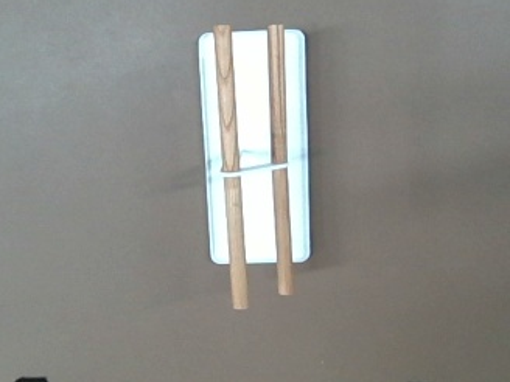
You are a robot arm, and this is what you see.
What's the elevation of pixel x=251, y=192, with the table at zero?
It's 5.7 centimetres up.
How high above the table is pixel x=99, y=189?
Its height is 0.0 centimetres.
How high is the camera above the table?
It's 62.2 centimetres up.
